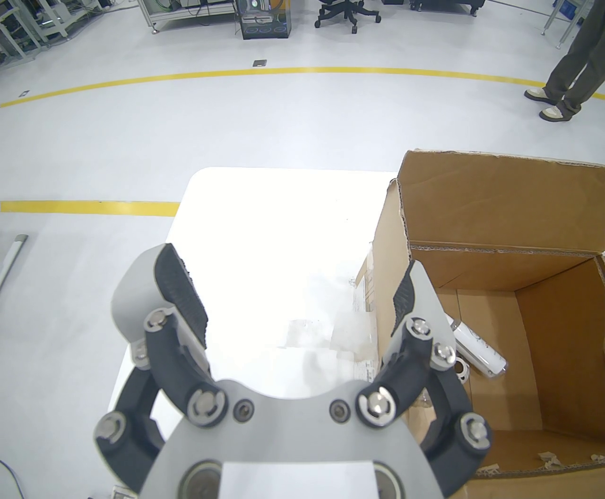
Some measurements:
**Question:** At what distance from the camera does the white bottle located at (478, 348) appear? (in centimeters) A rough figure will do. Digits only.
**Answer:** 33

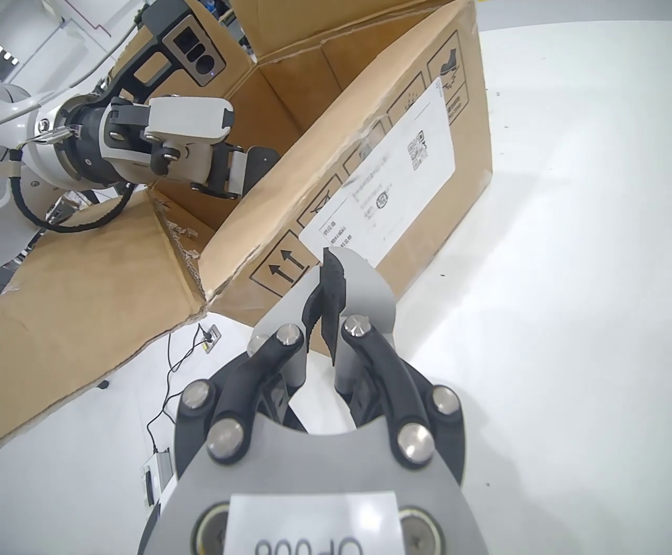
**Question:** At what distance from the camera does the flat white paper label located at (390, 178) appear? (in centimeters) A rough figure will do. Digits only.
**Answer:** 16

